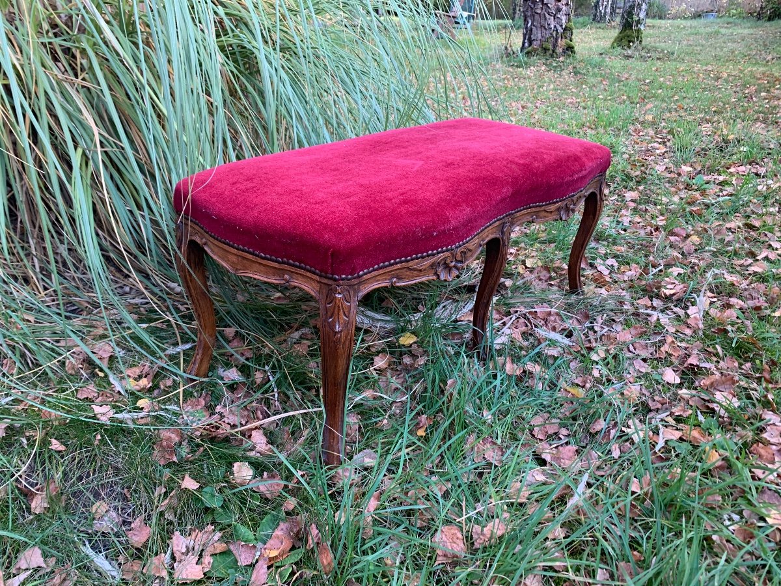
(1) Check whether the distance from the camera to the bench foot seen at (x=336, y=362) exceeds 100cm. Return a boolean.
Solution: true
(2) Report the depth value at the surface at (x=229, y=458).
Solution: 179cm
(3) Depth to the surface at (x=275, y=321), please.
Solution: 225cm
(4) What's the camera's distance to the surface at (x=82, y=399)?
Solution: 191cm
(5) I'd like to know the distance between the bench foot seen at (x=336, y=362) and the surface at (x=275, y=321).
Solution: 68cm
